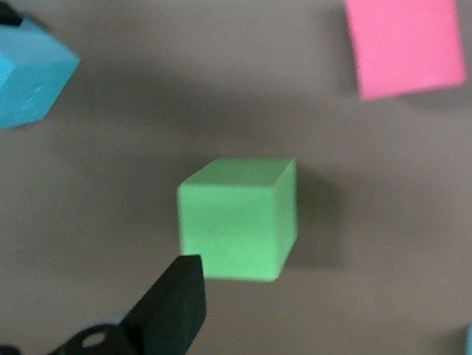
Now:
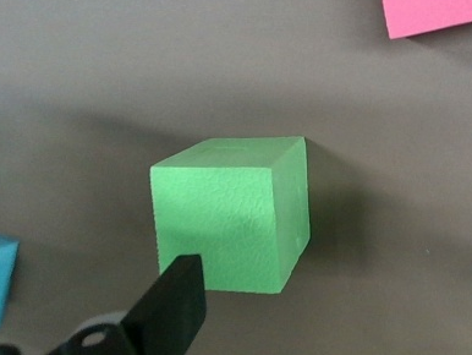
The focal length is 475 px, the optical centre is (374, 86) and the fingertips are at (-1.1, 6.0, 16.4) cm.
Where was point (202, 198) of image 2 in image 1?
[218, 209]
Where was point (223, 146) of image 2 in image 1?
[231, 166]
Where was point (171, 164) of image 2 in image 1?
[194, 182]
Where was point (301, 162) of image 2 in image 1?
[292, 179]
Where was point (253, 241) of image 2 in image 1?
[255, 241]
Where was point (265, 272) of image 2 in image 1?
[264, 265]
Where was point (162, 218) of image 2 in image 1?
[186, 224]
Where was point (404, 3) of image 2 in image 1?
[374, 74]
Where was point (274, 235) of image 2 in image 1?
[272, 237]
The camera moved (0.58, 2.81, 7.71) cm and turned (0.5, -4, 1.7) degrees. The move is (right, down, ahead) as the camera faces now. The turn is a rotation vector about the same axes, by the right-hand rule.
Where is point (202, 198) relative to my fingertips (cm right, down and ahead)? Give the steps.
Same point in image 1: (218, 209)
Lens distortion: small
With the camera's turn undone = (218, 209) rotated by (-0.5, 4, -1.7) degrees = (257, 215)
Shift in x = 257 - 202 = 55 px
Pixels from centre = 257 - 374 = -117 px
Depth = (focal length * move right - pixels from centre * move ahead) / shift = (475 * 0.58 - (-117) * 7.71) / 55 = (275.5 - (-902.07)) / 55 = 1177.57 / 55 = 21.4 cm
Right of the camera = (x - centre x) * depth / focal length = (202 - 374) * 21.4 / 475 = -7.7 cm
Down from the camera = (y - centre y) * depth / focal length = (198 - 86) * 21.4 / 475 = 5.0 cm
From the fingertips = (right, down, depth) - fingertips = (-7.7, 5.0, 21.4) - (-1.1, 6.0, 16.4) = (-6.6, -1.0, 5.0) cm
Between the fingers? no
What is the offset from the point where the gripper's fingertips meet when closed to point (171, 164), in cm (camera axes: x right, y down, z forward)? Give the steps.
Same point in image 1: (194, 182)
Lens distortion: small
With the camera's turn undone = (194, 182) rotated by (-0.5, 4, -1.7) degrees = (234, 189)
Shift in x = 234 - 171 = 63 px
Pixels from centre = 234 - 374 = -140 px
Depth = (focal length * move right - pixels from centre * move ahead) / shift = (475 * 0.58 - (-140) * 7.71) / 63 = (275.5 - (-1079.4)) / 63 = 1354.9 / 63 = 21.5 cm
Right of the camera = (x - centre x) * depth / focal length = (171 - 374) * 21.5 / 475 = -9.2 cm
Down from the camera = (y - centre y) * depth / focal length = (164 - 86) * 21.5 / 475 = 3.5 cm
From the fingertips = (right, down, depth) - fingertips = (-9.2, 3.5, 21.5) - (-1.1, 6.0, 16.4) = (-8.1, -2.5, 5.1) cm
Between the fingers? no
